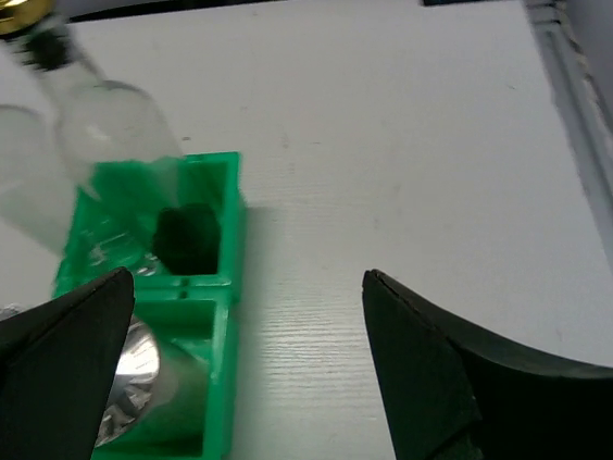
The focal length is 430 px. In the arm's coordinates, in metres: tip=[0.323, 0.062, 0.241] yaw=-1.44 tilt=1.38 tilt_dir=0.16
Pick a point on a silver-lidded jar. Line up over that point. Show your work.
Silver-lidded jar: pixel (158, 398)
Spot straight below the gripper: (302, 380)
Gap right in the picture ≈ -0.065 m
Gap up in the picture ≈ -0.029 m
Picture right, in the arm's axes = (cos(yaw), sin(yaw)) = (cos(-1.44), sin(-1.44)) = (0.130, -0.991)
Picture up, in the arm's axes = (-sin(yaw), cos(yaw)) = (0.991, 0.130)
Move = gap right × picture right + gap up × picture up = -0.065 × (0.130, -0.991) + (-0.029) × (0.991, 0.130) = (-0.037, 0.061) m
Goal = tip + move = (0.323, 0.062) + (-0.037, 0.061) = (0.286, 0.123) m
Length of the move = √((-0.037)² + 0.061²) = 0.071 m
Lined up already (within 0.02 m)? 0.071 ≥ 0.02, so no
